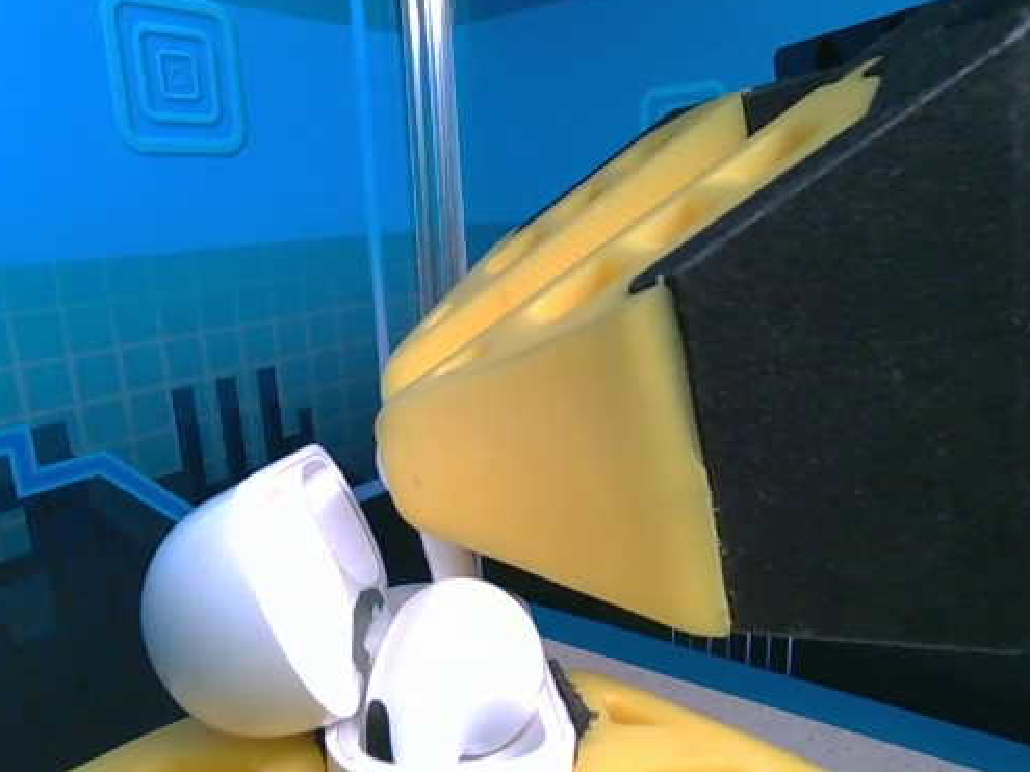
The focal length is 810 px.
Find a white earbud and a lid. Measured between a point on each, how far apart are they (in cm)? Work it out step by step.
White earbud: at (460, 664), depth ≈ 7.7 cm
Lid: at (302, 600), depth ≈ 7.5 cm
Difference across the image ≈ 1.6 cm
Depth difference = 7.7 − 7.5 = 0.2 cm
Total distance = √(difference across the image² + depth difference²) = √(1.6² + 0.2²) = 1.6 cm
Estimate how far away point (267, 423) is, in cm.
72.1
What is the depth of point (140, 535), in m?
0.635
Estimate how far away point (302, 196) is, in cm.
72.6
